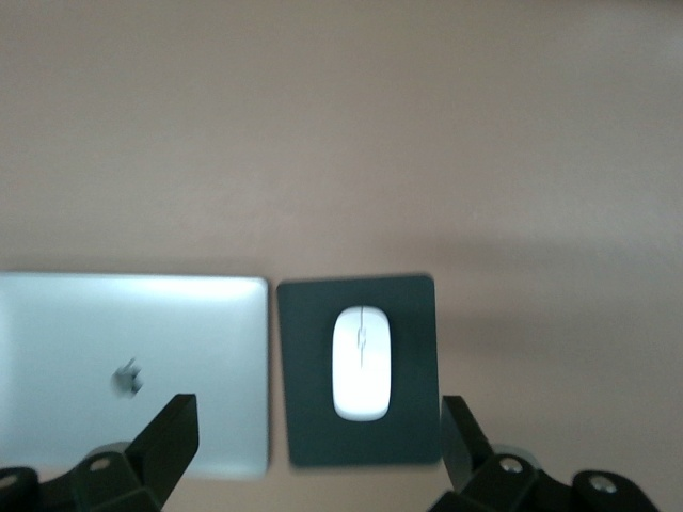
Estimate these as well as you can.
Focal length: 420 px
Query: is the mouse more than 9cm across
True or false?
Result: false
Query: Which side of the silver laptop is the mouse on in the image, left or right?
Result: right
